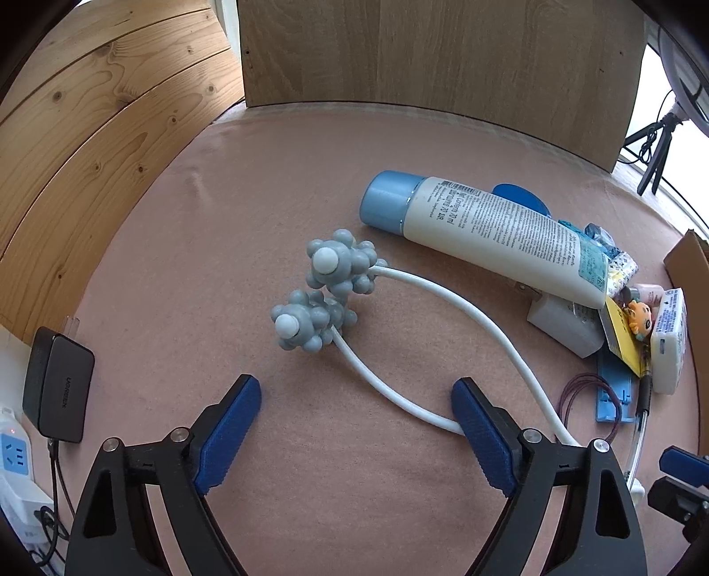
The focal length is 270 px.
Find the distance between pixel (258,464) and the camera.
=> 3.8 inches
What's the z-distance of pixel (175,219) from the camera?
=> 6.6 inches
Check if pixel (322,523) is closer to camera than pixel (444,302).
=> yes
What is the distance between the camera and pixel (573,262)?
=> 3.8 inches
